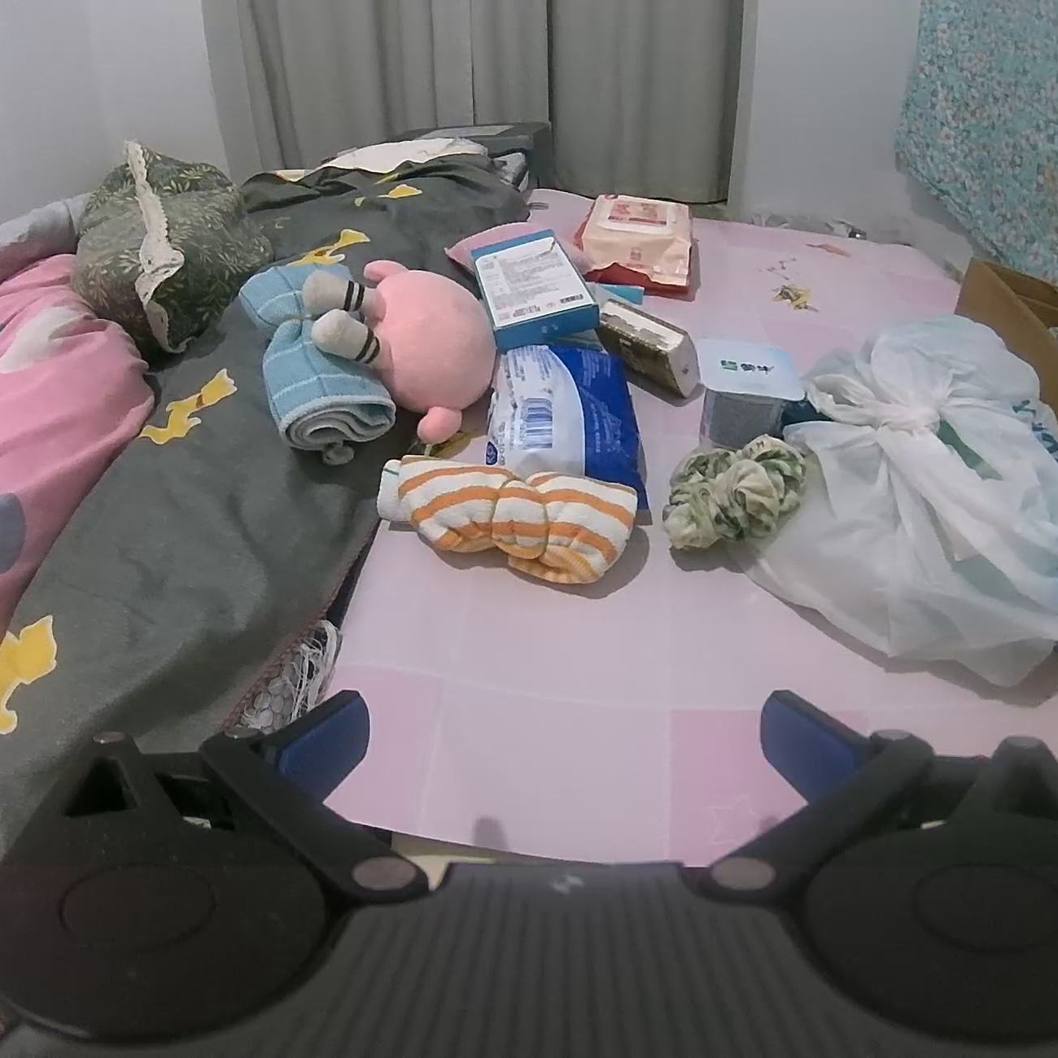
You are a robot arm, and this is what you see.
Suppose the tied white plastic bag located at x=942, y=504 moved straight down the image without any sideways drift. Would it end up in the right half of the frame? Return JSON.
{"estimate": "yes"}
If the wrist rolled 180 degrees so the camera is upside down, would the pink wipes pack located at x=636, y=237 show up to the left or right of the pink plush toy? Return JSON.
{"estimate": "left"}
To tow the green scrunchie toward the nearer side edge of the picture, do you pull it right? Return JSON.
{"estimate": "yes"}
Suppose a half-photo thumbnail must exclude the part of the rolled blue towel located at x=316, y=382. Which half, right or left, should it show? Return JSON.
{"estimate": "right"}
